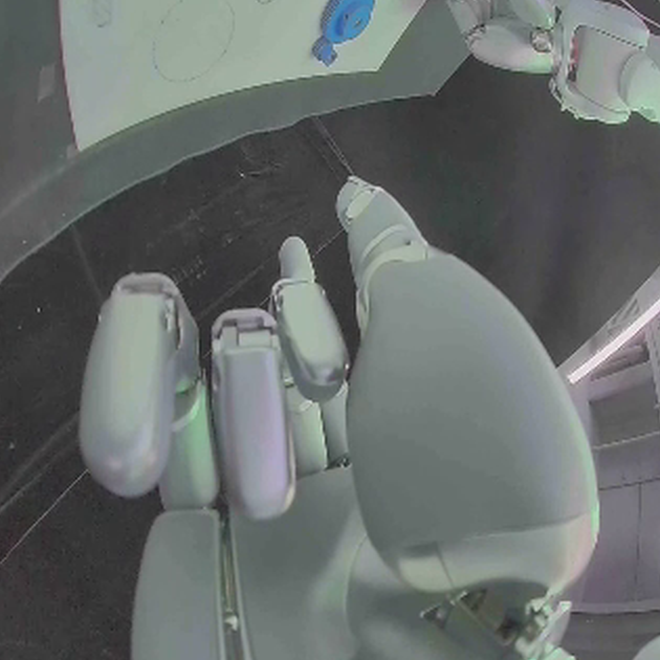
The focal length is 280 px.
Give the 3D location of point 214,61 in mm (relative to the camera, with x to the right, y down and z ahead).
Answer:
(-100, -168, 179)

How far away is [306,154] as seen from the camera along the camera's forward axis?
2.969ft

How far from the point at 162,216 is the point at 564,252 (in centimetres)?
132.5

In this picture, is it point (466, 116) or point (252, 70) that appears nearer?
point (252, 70)

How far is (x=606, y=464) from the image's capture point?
5.858ft

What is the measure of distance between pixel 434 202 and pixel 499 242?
0.27 metres

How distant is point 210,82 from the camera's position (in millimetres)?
195

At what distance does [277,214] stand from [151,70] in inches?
26.44

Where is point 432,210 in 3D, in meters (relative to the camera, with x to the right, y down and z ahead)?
(0.363, -0.342, 0.927)

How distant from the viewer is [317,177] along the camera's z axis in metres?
0.90

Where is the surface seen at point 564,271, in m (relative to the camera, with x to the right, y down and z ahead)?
(0.884, -0.164, 0.821)

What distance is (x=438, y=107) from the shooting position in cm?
77.7

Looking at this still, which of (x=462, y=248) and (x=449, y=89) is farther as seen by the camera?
(x=462, y=248)

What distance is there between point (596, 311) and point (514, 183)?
22.90 inches

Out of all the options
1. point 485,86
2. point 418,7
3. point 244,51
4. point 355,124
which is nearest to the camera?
point 244,51

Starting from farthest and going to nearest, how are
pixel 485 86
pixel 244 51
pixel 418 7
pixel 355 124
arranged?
pixel 355 124 → pixel 485 86 → pixel 418 7 → pixel 244 51

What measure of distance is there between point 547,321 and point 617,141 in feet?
2.08

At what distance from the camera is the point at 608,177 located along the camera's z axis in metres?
0.62

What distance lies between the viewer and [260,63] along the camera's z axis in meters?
0.21

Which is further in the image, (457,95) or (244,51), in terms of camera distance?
(457,95)

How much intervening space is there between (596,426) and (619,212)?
96.37 inches

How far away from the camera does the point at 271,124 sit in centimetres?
31.5

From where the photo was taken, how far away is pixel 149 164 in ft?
0.73
